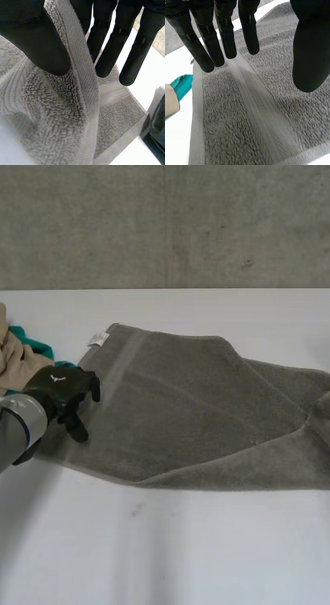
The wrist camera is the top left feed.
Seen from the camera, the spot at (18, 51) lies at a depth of 177 millimeters.
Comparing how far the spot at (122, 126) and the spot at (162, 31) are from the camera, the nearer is the spot at (122, 126).
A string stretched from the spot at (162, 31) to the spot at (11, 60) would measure 619 millimeters.
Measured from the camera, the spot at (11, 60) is 169 millimeters away.
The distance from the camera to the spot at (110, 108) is 222 millimeters.
